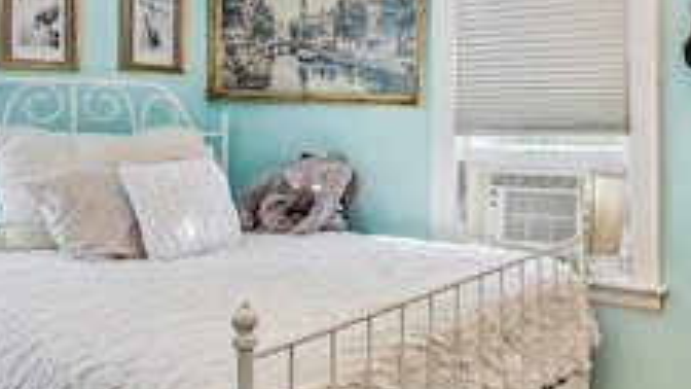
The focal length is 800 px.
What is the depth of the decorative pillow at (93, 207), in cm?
268.4
